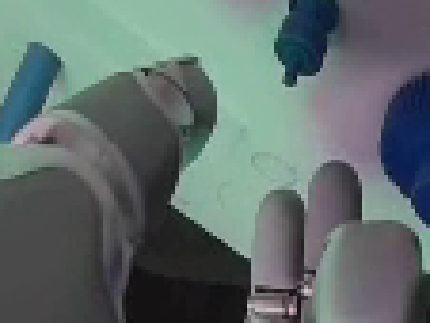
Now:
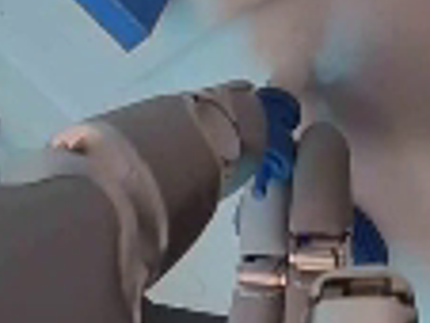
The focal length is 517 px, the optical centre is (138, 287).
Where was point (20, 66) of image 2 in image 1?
out of view
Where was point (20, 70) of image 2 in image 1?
out of view
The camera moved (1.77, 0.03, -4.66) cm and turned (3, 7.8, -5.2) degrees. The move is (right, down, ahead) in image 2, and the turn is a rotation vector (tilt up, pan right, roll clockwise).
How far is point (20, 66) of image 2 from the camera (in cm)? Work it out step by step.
Same point in image 1: out of view, so can't triangulate
Depth ~ 21.7 cm
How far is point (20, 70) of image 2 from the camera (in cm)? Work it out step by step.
Same point in image 1: out of view, so can't triangulate
Depth ~ 21.8 cm
